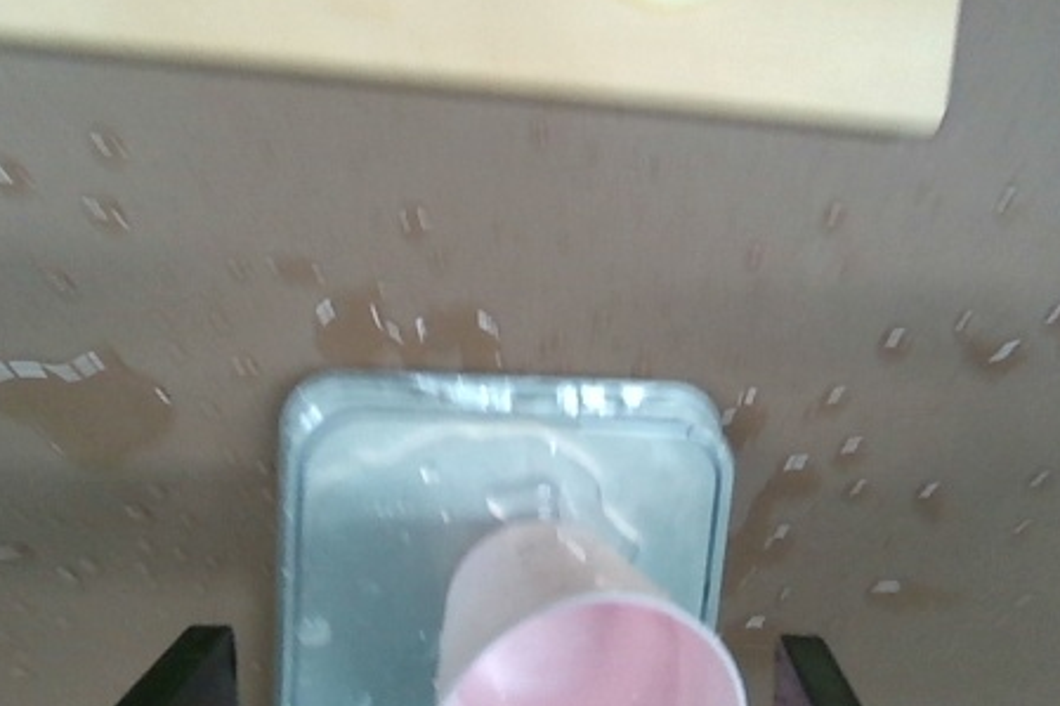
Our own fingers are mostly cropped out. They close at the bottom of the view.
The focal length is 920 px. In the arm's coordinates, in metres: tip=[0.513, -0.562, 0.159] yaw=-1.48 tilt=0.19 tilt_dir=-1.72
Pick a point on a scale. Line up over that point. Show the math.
Scale: at (402, 463)
Spot straight below the gripper: (456, 489)
Error right in the picture ≈ -0.016 m
Error up in the picture ≈ 0.010 m
Picture right, in the arm's axes = (cos(yaw), sin(yaw)) = (cos(-1.48), sin(-1.48)) = (0.091, -0.996)
Picture up, in the arm's axes = (-sin(yaw), cos(yaw)) = (0.996, 0.091)
Move = error right · picture right + error up · picture up = -0.016 · (0.091, -0.996) + 0.010 · (0.996, 0.091) = (0.009, 0.017) m
Goal = tip + move = (0.513, -0.562) + (0.009, 0.017) = (0.522, -0.545) m
Distance to move = √(0.009² + 0.017²) = 0.019 m
Already lined up (within 0.02 m)? 0.019 < 0.02, so yes
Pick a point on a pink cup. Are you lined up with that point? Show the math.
Pink cup: at (591, 704)
Spot straight below the gripper: (456, 489)
Error right in the picture ≈ 0.036 m
Error up in the picture ≈ -0.061 m
Picture right, in the arm's axes = (cos(yaw), sin(yaw)) = (cos(-1.48), sin(-1.48)) = (0.091, -0.996)
Picture up, in the arm's axes = (-sin(yaw), cos(yaw)) = (0.996, 0.091)
Move = error right · picture right + error up · picture up = 0.036 · (0.091, -0.996) + (-0.061) · (0.996, 0.091) = (-0.057, -0.041) m
Goal = tip + move = (0.513, -0.562) + (-0.057, -0.041) = (0.456, -0.603) m
Distance to move = √((-0.057)² + (-0.041)²) = 0.070 m
Lined up (within 0.02 m)? 0.070 ≥ 0.02, so no
